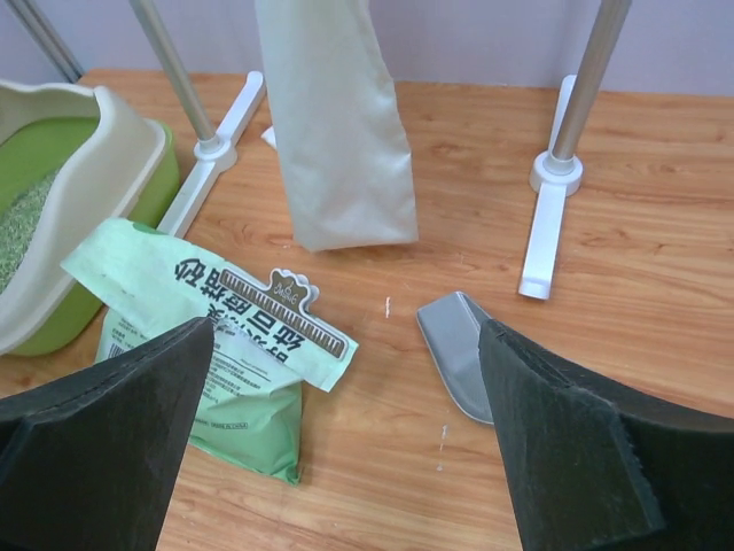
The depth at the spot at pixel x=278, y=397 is 38.1 cm.
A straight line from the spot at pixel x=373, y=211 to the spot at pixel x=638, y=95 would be 45.7 cm long.
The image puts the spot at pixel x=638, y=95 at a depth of 62.0 cm.
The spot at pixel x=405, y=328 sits 47.1 cm from the camera.
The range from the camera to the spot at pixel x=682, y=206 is 50.8 cm.
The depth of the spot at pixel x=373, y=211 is 44.1 cm.
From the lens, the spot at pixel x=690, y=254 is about 47.2 cm away.
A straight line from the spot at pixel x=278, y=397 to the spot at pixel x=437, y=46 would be 54.8 cm long.
